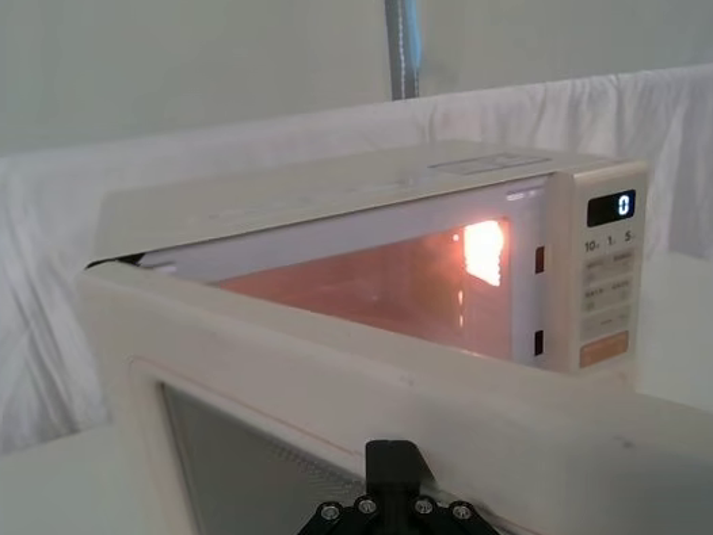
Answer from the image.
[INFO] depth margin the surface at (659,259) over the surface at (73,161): 12.4 inches.
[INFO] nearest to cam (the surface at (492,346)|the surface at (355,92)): The surface at (492,346).
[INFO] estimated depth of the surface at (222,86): 34.5 inches.
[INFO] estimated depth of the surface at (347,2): 36.0 inches.
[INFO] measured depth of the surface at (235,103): 35.0 inches.
